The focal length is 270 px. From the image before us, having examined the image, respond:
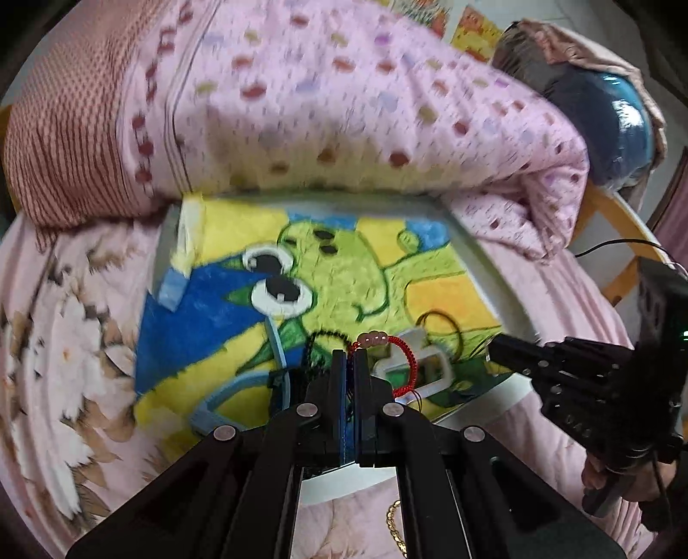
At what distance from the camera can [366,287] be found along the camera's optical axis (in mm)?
257

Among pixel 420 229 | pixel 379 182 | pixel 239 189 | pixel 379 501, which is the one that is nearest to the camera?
pixel 379 501

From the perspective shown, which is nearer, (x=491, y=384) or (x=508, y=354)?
(x=508, y=354)

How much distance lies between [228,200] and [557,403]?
313mm

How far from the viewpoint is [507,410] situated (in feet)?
0.683

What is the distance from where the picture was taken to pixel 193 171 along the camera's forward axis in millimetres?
181

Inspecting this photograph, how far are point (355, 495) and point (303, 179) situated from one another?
0.274 metres

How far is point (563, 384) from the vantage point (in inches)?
4.43

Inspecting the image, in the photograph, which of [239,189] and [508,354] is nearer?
[508,354]

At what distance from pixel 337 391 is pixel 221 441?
0.044 meters

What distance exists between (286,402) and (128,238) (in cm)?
24.7

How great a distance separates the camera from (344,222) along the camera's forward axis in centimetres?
30.4

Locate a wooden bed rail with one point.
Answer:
[619, 224]

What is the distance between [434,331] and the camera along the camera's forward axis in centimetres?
24.5

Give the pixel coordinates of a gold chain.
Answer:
[398,529]

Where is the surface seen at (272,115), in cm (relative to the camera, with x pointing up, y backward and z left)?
(12.9, -15.9, 5.4)

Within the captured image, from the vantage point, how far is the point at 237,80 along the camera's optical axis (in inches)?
5.64

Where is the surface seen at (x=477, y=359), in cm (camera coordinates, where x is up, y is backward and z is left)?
(-6.8, -23.0, -13.0)

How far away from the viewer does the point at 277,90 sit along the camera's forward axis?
154 mm
